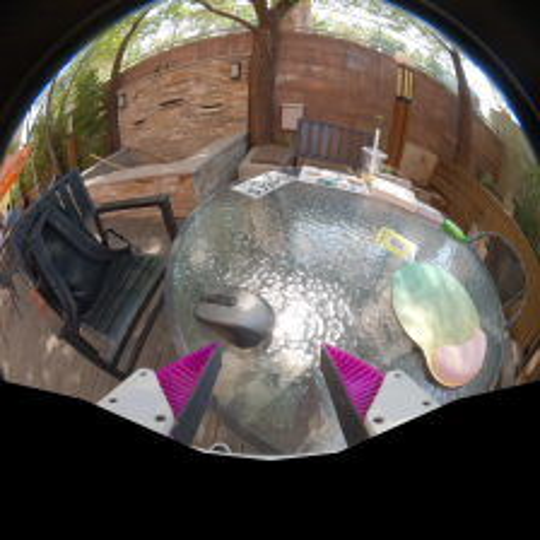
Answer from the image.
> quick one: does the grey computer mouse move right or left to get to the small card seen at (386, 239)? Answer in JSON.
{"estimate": "right"}
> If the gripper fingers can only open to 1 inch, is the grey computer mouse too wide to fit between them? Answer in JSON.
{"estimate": true}
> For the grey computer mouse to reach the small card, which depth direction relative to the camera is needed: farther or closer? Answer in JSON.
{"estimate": "farther"}
